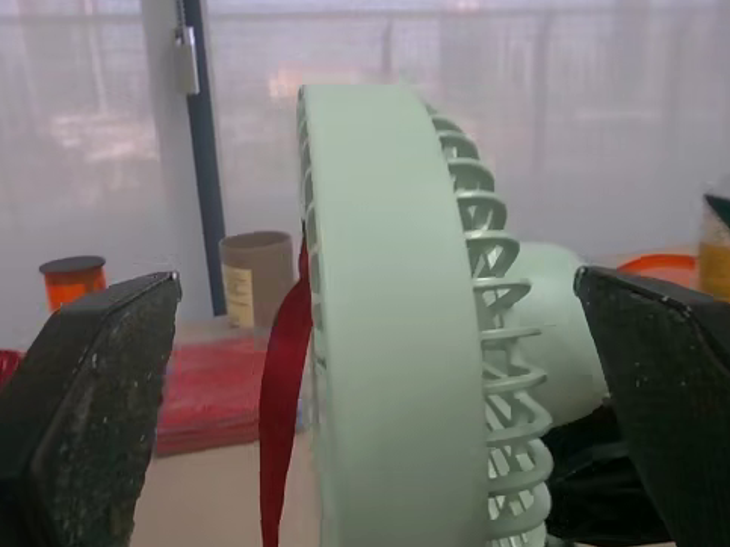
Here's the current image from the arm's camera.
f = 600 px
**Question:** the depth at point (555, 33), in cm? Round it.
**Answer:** 88 centimeters.

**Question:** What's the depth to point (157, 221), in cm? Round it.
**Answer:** Depth: 80 centimeters.

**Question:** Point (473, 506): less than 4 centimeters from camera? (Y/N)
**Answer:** N.

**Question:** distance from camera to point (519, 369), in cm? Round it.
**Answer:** 9 centimeters or so.

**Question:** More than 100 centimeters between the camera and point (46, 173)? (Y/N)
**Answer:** N.

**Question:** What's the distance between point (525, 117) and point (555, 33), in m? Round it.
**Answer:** I get 0.13 meters.

